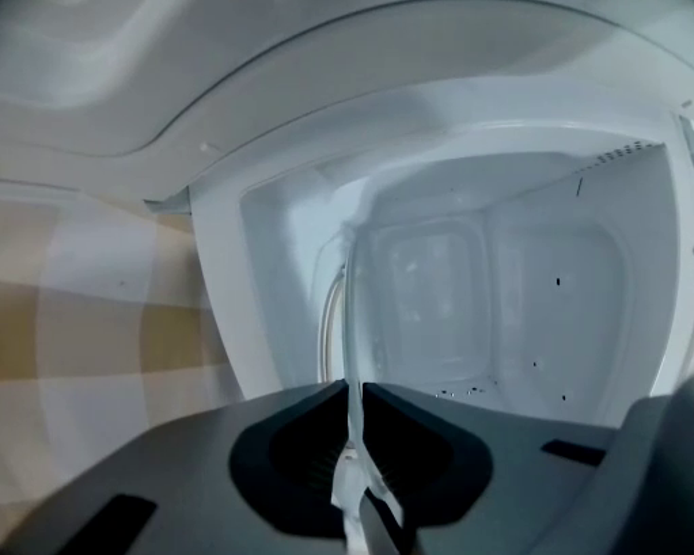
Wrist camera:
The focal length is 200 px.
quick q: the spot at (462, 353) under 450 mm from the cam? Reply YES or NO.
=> YES
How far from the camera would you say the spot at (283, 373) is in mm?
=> 77
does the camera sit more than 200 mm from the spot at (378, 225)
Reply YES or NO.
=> YES
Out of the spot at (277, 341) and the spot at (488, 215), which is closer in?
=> spot at (277, 341)
